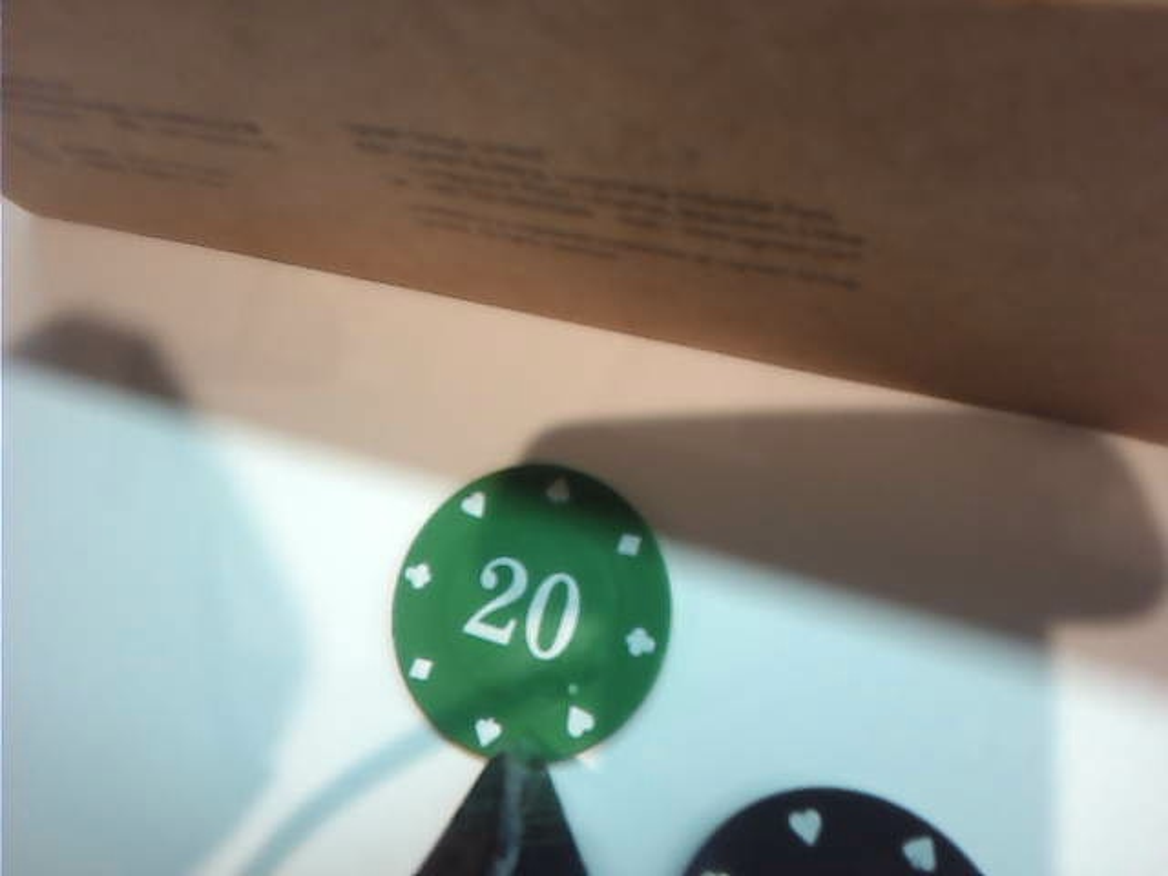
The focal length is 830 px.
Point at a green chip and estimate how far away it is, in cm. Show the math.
Location: (533, 583)
Edges: (393, 613), (668, 613)
Size in the image = 668 − 393 = 275 px
Real size ≈ 3.9 cm
Depth = focal length × real size / size in the image = 830 × 3.9 / 275 = 11.8 cm
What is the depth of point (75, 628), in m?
0.128
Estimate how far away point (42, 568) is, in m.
0.132
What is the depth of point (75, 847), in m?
0.119
